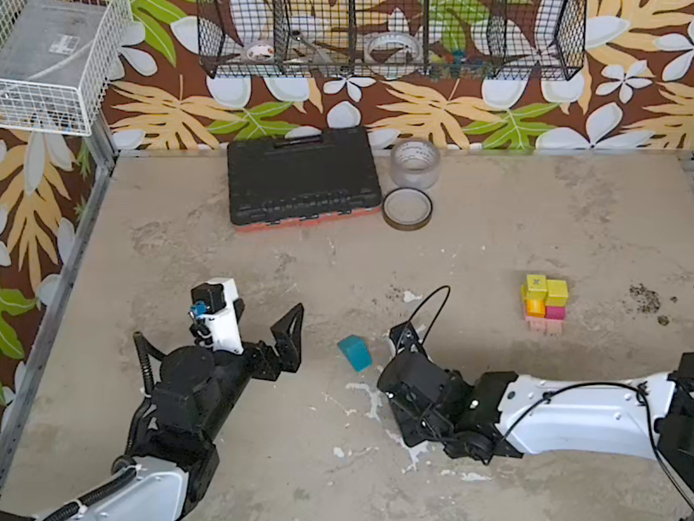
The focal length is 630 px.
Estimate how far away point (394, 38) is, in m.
1.001
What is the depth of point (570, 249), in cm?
109.1
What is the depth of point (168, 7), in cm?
101.1
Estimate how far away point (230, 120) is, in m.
1.211
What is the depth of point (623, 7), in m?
1.016
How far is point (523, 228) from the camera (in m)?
1.118
